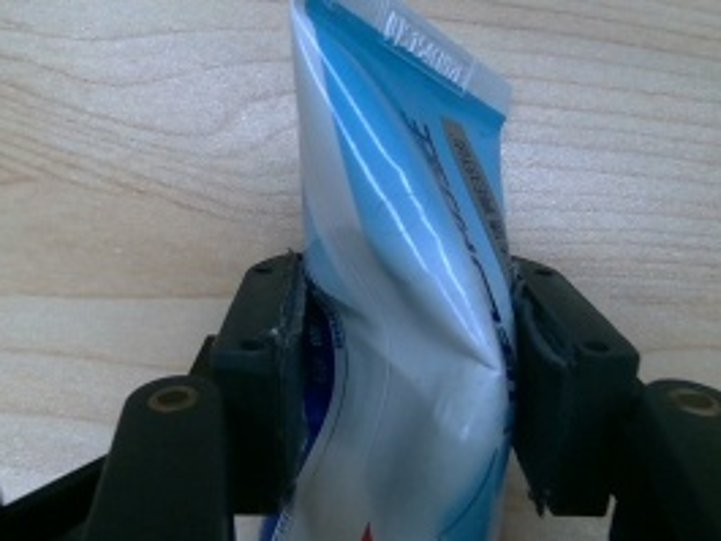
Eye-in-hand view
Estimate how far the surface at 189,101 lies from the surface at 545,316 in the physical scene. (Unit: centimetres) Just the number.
8.0

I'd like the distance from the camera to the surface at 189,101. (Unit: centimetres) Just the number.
11.6

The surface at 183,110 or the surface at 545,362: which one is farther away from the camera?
surface at 183,110

